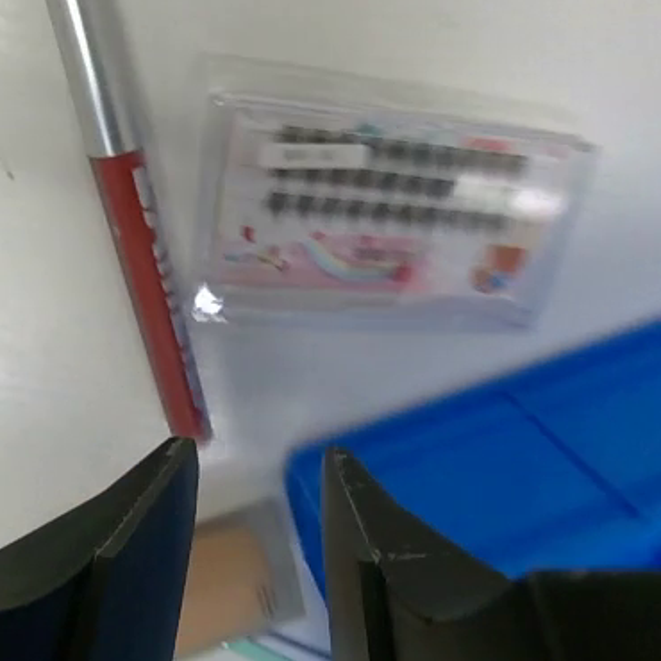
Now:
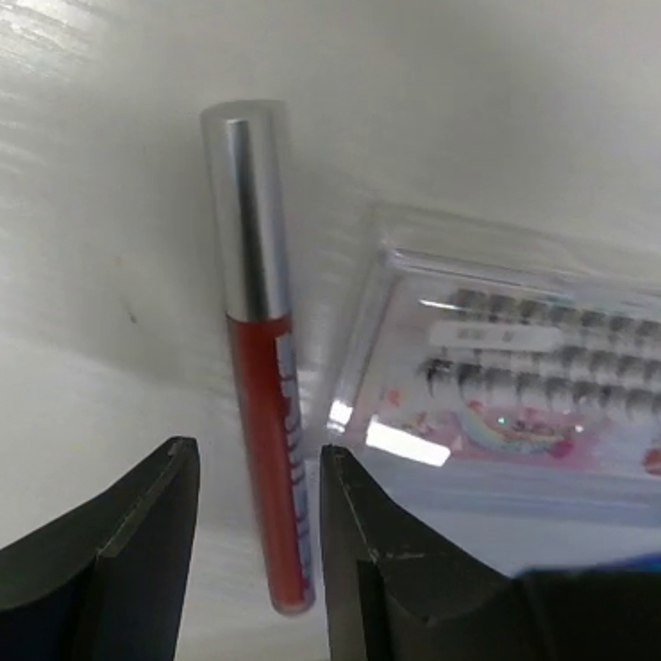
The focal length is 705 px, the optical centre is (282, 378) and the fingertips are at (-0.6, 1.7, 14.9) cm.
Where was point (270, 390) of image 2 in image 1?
[136, 222]
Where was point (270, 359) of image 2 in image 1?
[131, 192]
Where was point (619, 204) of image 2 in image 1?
[401, 42]
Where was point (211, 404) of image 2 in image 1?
[89, 245]
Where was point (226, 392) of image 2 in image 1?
[100, 235]
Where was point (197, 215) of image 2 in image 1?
[50, 68]
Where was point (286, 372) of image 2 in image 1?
[146, 203]
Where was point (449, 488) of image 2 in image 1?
[313, 321]
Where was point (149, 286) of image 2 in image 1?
[18, 143]
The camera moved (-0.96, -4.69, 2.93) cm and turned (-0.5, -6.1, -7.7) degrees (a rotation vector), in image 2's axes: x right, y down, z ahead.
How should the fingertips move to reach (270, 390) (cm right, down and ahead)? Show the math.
Match in image 1: (136, 222)
Lens distortion: small
Without the rotation = (136, 222) rotated by (0.5, 6.1, 7.7) degrees = (235, 205)
Shift in y = 205 - 390 = -185 px
Pixels from centre = 205 - 378 = -173 px
Depth = (focal length * move down - pixels from centre * move ahead) / shift = (705 * (-4.69) - (-173) * 2.93) / (-185) = (-3306.45 - (-506.89)) / (-185) = -2799.56 / (-185) = 15.1 cm
Right of the camera = (x - centre x) * depth / focal length = (270 - 282) * 15.1 / 705 = -0.3 cm
Down from the camera = (y - centre y) * depth / focal length = (390 - 378) * 15.1 / 705 = 0.3 cm
From the fingertips = (right, down, depth) - fingertips = (-0.3, 0.3, 15.1) - (-0.6, 1.7, 14.9) = (0.3, -1.4, 0.2) cm
If I closed now, would that point be between the fingertips? maybe
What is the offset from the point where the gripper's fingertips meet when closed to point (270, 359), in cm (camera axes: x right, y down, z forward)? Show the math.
Match in image 1: (131, 192)
Lens distortion: small
Without the rotation = (131, 192) rotated by (0.5, 6.1, 7.7) degrees = (234, 175)
Shift in y = 175 - 359 = -184 px
Pixels from centre = 175 - 378 = -203 px
Depth = (focal length * move down - pixels from centre * move ahead) / shift = (705 * (-4.69) - (-203) * 2.93) / (-184) = (-3306.45 - (-594.79)) / (-184) = -2711.66 / (-184) = 14.7 cm
Right of the camera = (x - centre x) * depth / focal length = (270 - 282) * 14.7 / 705 = -0.3 cm
Down from the camera = (y - centre y) * depth / focal length = (359 - 378) * 14.7 / 705 = -0.4 cm
From the fingertips = (right, down, depth) - fingertips = (-0.3, -0.4, 14.7) - (-0.6, 1.7, 14.9) = (0.3, -2.1, -0.2) cm
If I closed now, would that point be between the fingertips? maybe
